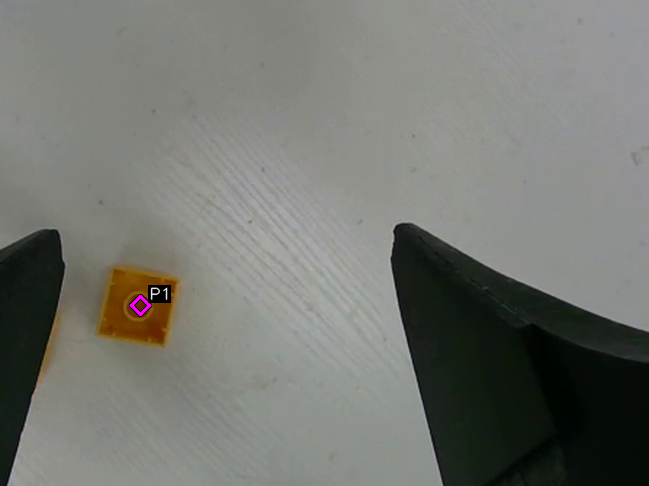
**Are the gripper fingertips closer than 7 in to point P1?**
yep

